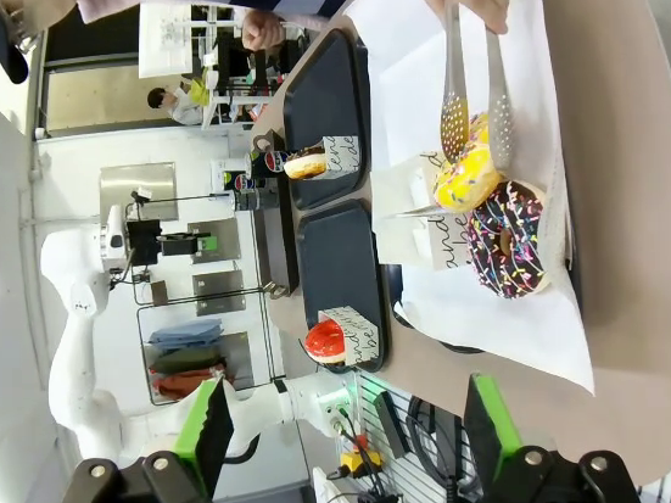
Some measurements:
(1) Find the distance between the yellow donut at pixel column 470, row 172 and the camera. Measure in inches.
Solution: about 12 in
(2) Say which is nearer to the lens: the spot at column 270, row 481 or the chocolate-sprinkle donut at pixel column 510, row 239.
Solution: the chocolate-sprinkle donut at pixel column 510, row 239
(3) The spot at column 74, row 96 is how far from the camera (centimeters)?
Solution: about 256 cm
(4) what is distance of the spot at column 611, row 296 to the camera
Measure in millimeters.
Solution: about 287 mm
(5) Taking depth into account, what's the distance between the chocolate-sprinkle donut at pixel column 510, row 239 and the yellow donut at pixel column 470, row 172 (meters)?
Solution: about 0.06 m
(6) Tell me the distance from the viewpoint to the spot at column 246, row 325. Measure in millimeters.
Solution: about 2891 mm
